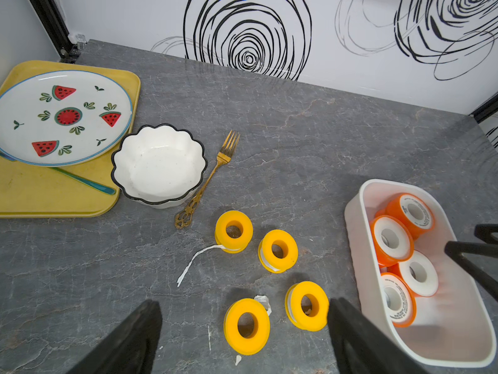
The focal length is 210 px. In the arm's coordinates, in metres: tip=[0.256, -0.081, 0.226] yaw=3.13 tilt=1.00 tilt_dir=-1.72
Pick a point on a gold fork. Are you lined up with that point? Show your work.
Gold fork: pixel (224, 158)
Spot straight below the gripper: (210, 313)
Error right in the picture ≈ 0.010 m
Error up in the picture ≈ 0.245 m
Picture right, in the arm's axes = (cos(yaw), sin(yaw)) = (cos(3.13), sin(3.13)) = (-1.000, 0.012)
Picture up, in the arm's axes = (-sin(yaw), cos(yaw)) = (-0.012, -1.000)
Move = error right * picture right + error up * picture up = 0.010 * (-1.000, 0.012) + 0.245 * (-0.012, -1.000) = (-0.013, -0.245) m
New position = tip + move = (0.256, -0.081) + (-0.013, -0.245) = (0.243, -0.326) m
Length of the move = sqrt((-0.013)^2 + (-0.245)^2) = 0.245 m
Lined up (within 0.02 m)? 0.245 >= 0.02, so no
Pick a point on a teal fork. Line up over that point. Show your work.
Teal fork: pixel (86, 181)
Spot straight below the gripper: (210, 313)
Error right in the picture ≈ -0.207 m
Error up in the picture ≈ 0.171 m
Picture right, in the arm's axes = (cos(yaw), sin(yaw)) = (cos(3.13), sin(3.13)) = (-1.000, 0.012)
Picture up, in the arm's axes = (-sin(yaw), cos(yaw)) = (-0.012, -1.000)
Move = error right * picture right + error up * picture up = -0.207 * (-1.000, 0.012) + 0.171 * (-0.012, -1.000) = (0.205, -0.173) m
New position = tip + move = (0.256, -0.081) + (0.205, -0.173) = (0.461, -0.254) m
Length of the move = sqrt(0.205^2 + (-0.173)^2) = 0.268 m
Lined up before moving (within 0.02 m)? 0.268 >= 0.02, so no
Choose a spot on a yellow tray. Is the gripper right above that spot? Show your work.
Yellow tray: pixel (11, 194)
Spot straight below the gripper: (210, 313)
Error right in the picture ≈ -0.298 m
Error up in the picture ≈ 0.143 m
Picture right, in the arm's axes = (cos(yaw), sin(yaw)) = (cos(3.13), sin(3.13)) = (-1.000, 0.012)
Picture up, in the arm's axes = (-sin(yaw), cos(yaw)) = (-0.012, -1.000)
Move = error right * picture right + error up * picture up = -0.298 * (-1.000, 0.012) + 0.143 * (-0.012, -1.000) = (0.296, -0.147) m
New position = tip + move = (0.256, -0.081) + (0.296, -0.147) = (0.552, -0.228) m
Length of the move = sqrt(0.296^2 + (-0.147)^2) = 0.330 m
Lined up (within 0.02 m)? 0.330 >= 0.02, so no
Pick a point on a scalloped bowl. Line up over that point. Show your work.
Scalloped bowl: pixel (158, 165)
Spot straight below the gripper: (210, 313)
Error right in the picture ≈ -0.103 m
Error up in the picture ≈ 0.210 m
Picture right, in the arm's axes = (cos(yaw), sin(yaw)) = (cos(3.13), sin(3.13)) = (-1.000, 0.012)
Picture up, in the arm's axes = (-sin(yaw), cos(yaw)) = (-0.012, -1.000)
Move = error right * picture right + error up * picture up = -0.103 * (-1.000, 0.012) + 0.210 * (-0.012, -1.000) = (0.100, -0.211) m
New position = tip + move = (0.256, -0.081) + (0.100, -0.211) = (0.356, -0.292) m
Length of the move = sqrt(0.100^2 + (-0.211)^2) = 0.233 m
Lined up before moving (within 0.02 m)? 0.233 >= 0.02, so no
